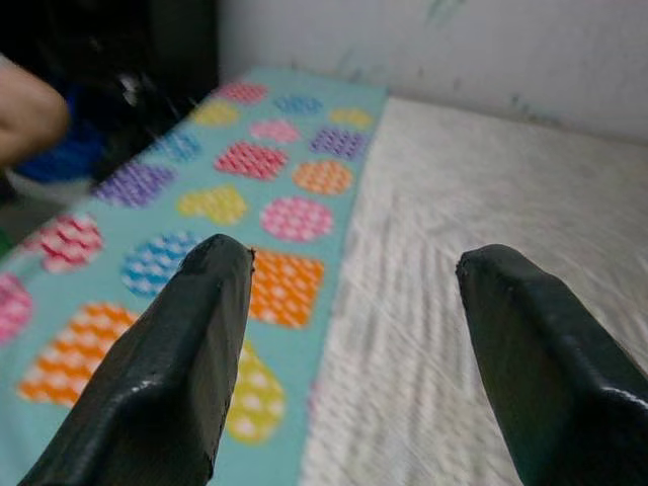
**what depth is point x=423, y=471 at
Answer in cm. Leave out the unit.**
42.2

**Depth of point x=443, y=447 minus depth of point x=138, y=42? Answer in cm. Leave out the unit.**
-57.9

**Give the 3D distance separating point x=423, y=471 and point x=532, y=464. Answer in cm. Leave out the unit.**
40.7

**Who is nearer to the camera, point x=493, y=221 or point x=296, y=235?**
point x=296, y=235

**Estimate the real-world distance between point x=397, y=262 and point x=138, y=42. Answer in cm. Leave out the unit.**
85.9

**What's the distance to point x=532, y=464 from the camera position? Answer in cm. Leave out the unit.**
7.1

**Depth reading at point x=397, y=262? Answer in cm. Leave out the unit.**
67.1

